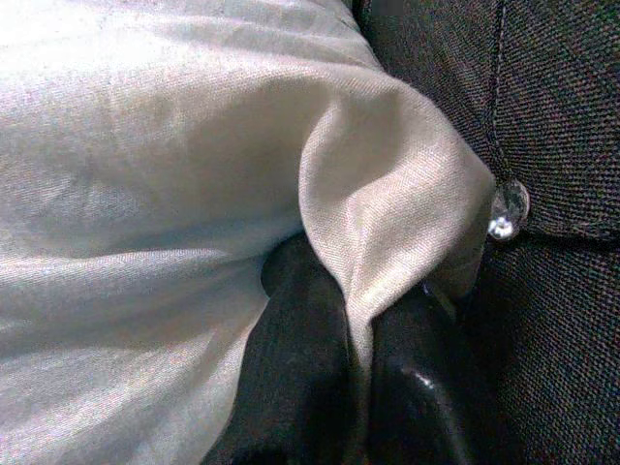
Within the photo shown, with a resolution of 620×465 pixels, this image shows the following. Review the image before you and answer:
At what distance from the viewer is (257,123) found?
6.7cm

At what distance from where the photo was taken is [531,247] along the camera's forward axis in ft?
0.299

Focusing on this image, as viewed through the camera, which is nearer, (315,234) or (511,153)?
(315,234)

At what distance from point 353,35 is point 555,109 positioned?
5.9cm

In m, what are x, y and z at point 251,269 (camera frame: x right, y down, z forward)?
(-0.014, 0.009, 0.092)

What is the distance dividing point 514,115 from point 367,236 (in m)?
0.056

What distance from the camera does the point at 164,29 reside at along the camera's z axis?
80 mm

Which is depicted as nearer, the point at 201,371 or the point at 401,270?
the point at 401,270

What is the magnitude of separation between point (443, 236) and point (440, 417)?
27 millimetres

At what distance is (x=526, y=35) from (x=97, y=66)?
91mm

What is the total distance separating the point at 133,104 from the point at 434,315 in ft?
0.197

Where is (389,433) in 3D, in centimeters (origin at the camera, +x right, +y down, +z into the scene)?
(1.2, 3.1, 6.1)

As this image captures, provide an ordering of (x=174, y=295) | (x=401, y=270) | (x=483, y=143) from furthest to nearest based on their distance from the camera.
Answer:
(x=483, y=143) > (x=174, y=295) > (x=401, y=270)

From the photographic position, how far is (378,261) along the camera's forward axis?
65mm

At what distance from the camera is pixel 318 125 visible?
2.61 inches

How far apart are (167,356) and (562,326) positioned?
85mm

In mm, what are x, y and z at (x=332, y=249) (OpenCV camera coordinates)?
(4, 4, 69)

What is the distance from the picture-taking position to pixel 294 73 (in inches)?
2.50

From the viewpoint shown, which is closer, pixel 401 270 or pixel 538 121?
pixel 401 270

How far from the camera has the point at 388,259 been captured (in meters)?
0.065

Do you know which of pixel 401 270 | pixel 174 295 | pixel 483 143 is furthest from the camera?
pixel 483 143

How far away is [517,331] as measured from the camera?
0.095 meters

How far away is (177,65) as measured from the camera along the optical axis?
0.217 feet
